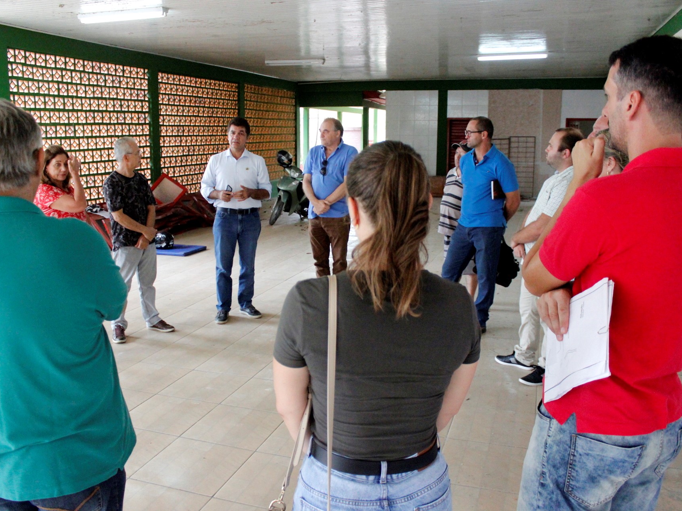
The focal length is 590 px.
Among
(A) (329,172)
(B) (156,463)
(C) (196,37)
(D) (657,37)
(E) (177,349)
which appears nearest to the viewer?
(D) (657,37)

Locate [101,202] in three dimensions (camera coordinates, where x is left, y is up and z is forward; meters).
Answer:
(3.51, 0.78, 8.53)

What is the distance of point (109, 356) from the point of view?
1545mm

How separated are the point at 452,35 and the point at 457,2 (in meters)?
2.22

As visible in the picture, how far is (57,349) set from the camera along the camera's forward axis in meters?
1.33

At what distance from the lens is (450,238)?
16.6 ft

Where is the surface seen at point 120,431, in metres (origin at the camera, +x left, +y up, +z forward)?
(0.58, -0.46, 1.52)

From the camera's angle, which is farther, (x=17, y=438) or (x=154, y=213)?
(x=154, y=213)

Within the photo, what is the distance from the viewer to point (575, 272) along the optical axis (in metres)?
1.33

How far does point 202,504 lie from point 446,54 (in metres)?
9.28

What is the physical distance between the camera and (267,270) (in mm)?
7092

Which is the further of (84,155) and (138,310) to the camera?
(84,155)

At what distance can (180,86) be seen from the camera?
422 inches

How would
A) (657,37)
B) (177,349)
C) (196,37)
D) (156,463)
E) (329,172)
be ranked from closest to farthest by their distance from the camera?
(657,37) < (156,463) < (177,349) < (329,172) < (196,37)

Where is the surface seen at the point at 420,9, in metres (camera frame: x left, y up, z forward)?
(-0.87, 2.70, 6.47)

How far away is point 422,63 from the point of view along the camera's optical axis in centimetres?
1163

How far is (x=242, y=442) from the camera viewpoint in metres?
3.08

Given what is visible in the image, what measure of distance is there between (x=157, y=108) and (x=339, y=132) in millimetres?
5832

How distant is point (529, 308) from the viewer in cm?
384

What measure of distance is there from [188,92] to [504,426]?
9.48 m

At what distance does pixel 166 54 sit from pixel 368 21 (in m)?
4.50

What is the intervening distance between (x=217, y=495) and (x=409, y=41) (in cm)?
763

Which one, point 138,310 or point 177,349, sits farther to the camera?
point 138,310
